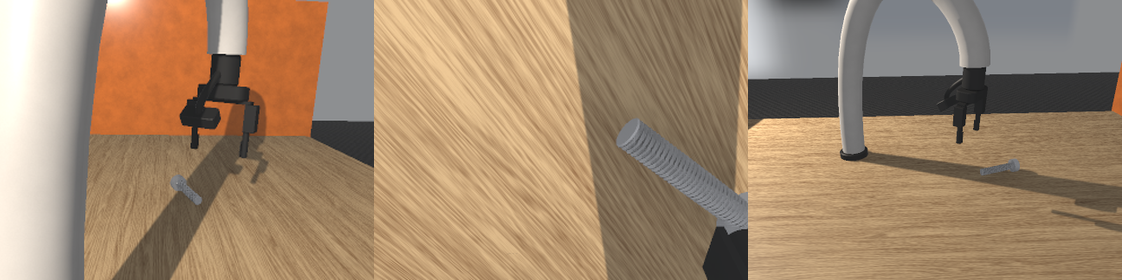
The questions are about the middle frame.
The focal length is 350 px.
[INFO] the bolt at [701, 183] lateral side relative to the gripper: right
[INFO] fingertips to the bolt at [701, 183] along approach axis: 11.2 cm
